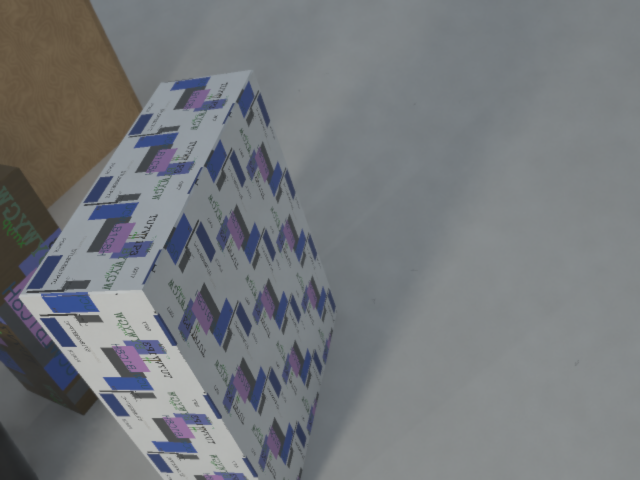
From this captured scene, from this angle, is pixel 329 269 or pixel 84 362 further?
pixel 329 269

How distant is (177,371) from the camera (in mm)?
310

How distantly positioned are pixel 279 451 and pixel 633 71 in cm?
51.4

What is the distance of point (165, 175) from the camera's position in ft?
1.095

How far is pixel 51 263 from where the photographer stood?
303 mm

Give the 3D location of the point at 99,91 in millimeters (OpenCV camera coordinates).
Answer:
(-255, -172, 787)

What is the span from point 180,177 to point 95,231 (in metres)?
0.047

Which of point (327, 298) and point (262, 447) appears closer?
point (262, 447)

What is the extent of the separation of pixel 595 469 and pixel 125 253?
0.289m

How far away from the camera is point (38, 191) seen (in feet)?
2.434

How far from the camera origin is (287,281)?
430mm

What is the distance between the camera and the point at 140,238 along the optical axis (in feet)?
0.985

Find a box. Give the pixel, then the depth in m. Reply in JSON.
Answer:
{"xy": [195, 288], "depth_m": 0.315}

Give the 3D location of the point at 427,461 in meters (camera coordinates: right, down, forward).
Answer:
(0.066, 0.137, 0.420)

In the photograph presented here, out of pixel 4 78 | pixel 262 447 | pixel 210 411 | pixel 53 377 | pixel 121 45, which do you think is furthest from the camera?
pixel 121 45

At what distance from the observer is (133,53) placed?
40.33 inches

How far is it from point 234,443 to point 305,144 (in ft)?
1.396

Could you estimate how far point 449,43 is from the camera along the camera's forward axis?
0.801m
